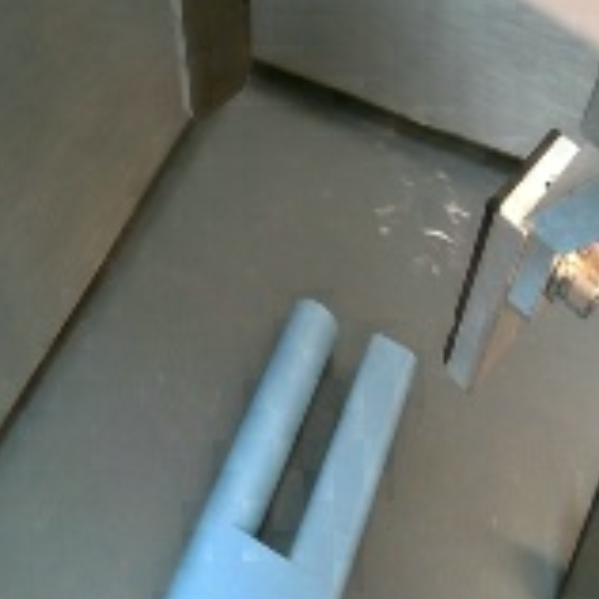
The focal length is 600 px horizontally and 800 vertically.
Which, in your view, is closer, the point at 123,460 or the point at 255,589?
the point at 255,589

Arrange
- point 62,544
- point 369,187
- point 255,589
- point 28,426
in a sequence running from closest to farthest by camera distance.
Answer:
1. point 255,589
2. point 62,544
3. point 28,426
4. point 369,187

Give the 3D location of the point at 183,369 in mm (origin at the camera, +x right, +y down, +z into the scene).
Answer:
(-48, 22, 246)

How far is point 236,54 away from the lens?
16.4cm

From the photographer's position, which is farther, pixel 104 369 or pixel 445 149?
pixel 445 149

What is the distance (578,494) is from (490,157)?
13.4cm

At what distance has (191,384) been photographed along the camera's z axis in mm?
242

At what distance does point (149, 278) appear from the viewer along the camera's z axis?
0.266 metres

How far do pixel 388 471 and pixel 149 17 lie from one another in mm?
196

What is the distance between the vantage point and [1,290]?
0.229 m

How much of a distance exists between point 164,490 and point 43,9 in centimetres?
16.0

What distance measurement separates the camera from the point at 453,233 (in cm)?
28.0

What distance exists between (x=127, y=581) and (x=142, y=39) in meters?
0.186

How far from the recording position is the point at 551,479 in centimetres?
22.6

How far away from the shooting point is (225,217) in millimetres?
282

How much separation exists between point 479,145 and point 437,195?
0.093ft

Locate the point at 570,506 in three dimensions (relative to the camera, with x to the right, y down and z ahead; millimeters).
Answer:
(102, 58, 221)

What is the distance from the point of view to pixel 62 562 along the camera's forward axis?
0.687ft

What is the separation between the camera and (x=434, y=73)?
0.295 metres

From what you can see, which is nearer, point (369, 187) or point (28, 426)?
point (28, 426)

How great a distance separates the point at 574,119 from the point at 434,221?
7.4 cm

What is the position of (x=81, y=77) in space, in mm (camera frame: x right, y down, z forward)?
(-96, -73, 261)

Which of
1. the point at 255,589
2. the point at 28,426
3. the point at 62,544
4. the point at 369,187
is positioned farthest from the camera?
the point at 369,187
